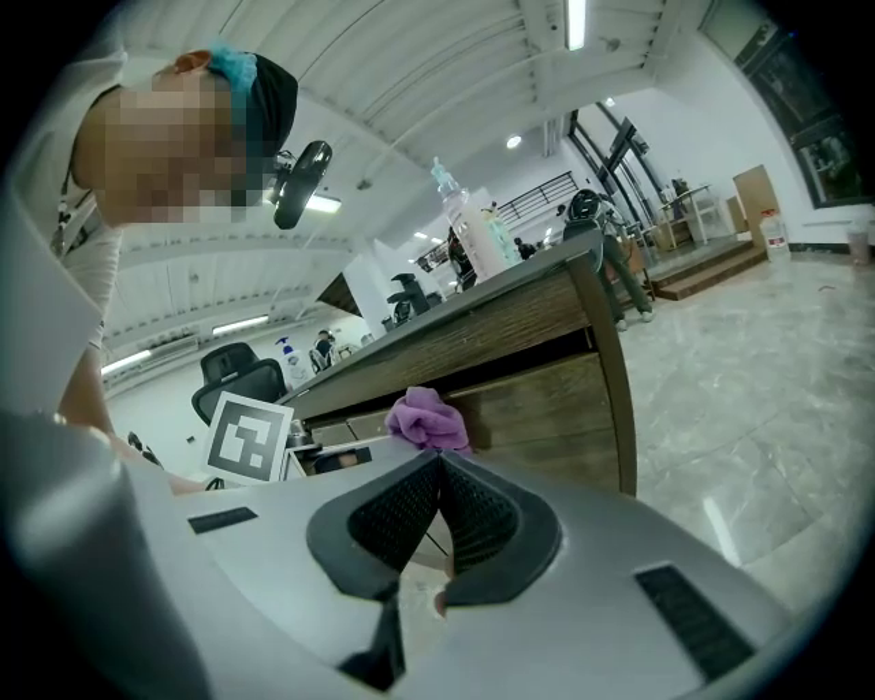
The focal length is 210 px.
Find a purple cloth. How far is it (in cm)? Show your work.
Position in the image: (427, 419)
Edge pixels: (388, 413), (464, 422)
Span in the image = √((464 - 388)² + (422 - 413)²) = 77 px
Actual span ≈ 7.6 cm
Depth = focal length × actual span / span in the image = 210 × 7.6 / 77 = 20.7 cm
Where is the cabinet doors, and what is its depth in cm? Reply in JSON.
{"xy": [548, 395], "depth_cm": 17.6}
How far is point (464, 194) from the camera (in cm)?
23.2
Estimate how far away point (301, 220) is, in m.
2.210
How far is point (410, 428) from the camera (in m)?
0.195
